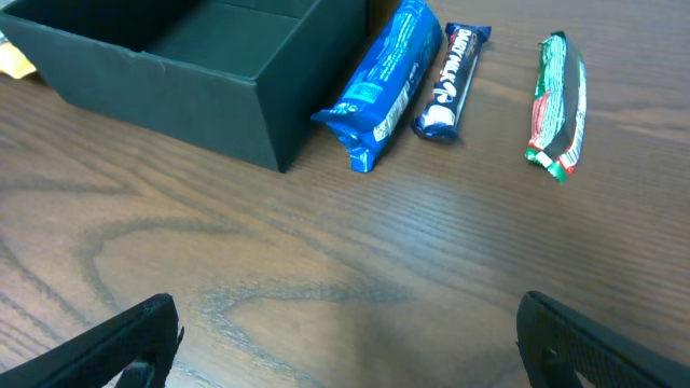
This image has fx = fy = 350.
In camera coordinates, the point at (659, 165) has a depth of 241 millimeters.
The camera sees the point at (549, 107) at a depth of 247 millimeters.
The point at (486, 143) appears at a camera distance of 256 millimeters.
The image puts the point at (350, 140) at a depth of 228 millimeters.
